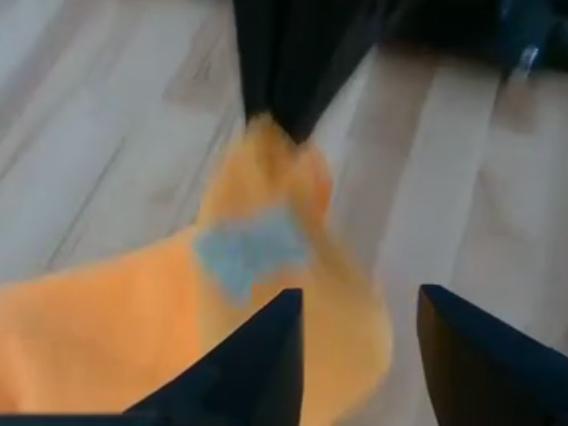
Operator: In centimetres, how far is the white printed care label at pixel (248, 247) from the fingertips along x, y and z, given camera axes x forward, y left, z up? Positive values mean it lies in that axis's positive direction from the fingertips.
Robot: [1.3, 2.4, 1.2]
